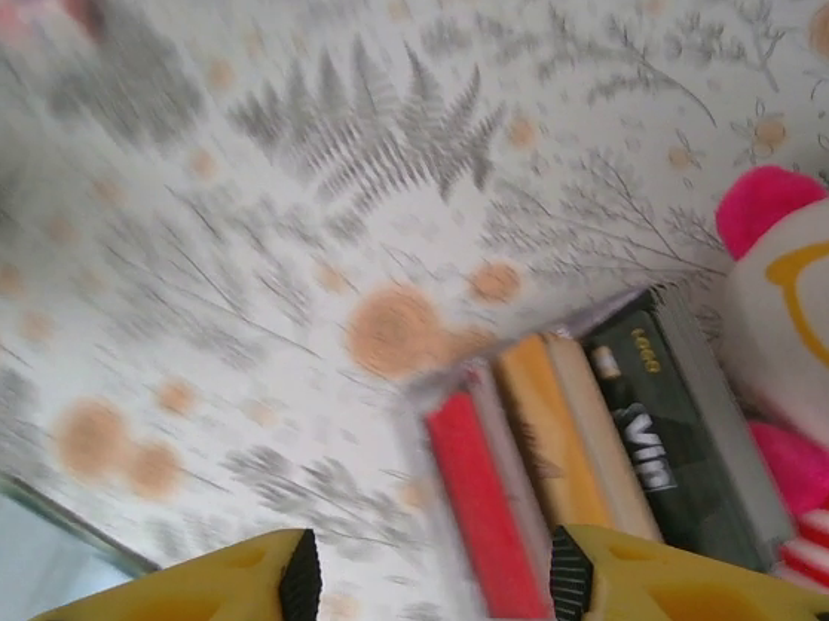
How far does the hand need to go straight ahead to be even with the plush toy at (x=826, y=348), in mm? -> 94 mm from the fingertips.
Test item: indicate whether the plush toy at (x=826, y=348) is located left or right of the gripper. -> My answer: right.
